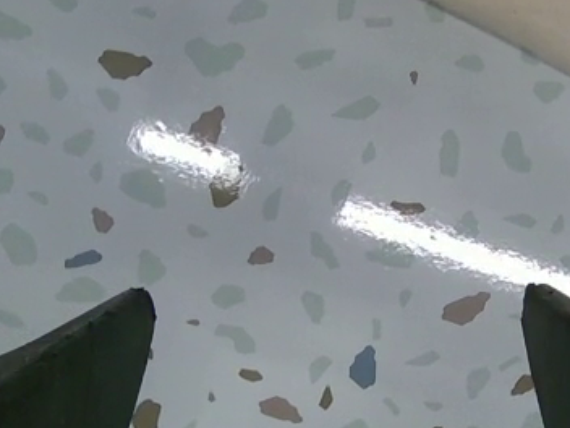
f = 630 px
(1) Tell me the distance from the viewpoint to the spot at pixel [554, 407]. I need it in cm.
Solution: About 12.0 cm
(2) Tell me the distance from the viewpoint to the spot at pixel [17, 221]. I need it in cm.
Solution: About 27.6 cm
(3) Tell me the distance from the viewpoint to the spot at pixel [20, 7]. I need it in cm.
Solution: About 24.8 cm
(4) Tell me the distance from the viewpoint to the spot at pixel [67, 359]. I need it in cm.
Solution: About 11.1 cm
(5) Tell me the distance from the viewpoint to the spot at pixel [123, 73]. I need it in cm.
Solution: About 25.2 cm
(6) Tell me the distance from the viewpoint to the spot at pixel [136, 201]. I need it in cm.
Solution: About 26.9 cm
